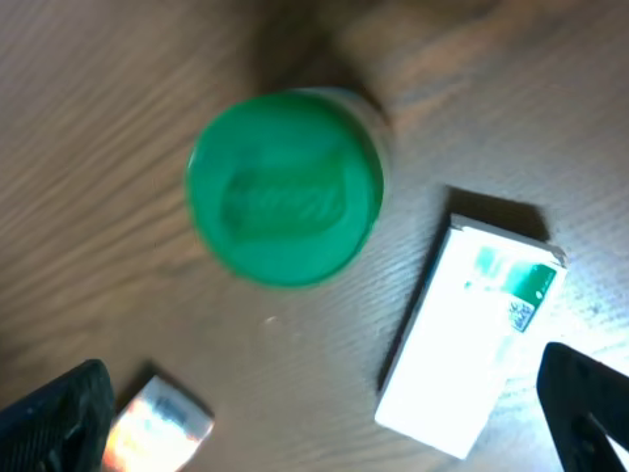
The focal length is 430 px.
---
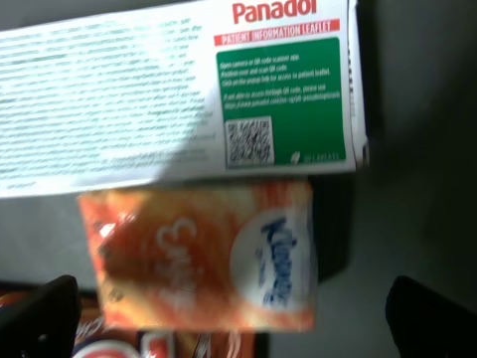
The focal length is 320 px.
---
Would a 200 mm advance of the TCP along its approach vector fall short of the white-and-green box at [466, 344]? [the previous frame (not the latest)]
No.

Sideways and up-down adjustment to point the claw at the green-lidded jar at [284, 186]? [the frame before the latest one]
Jog 10 mm to the left and 29 mm up.

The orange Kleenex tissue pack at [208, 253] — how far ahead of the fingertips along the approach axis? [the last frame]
About 8 mm along the axis.

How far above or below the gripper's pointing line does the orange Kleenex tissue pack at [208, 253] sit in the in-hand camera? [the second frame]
The orange Kleenex tissue pack at [208, 253] is 8 mm up.

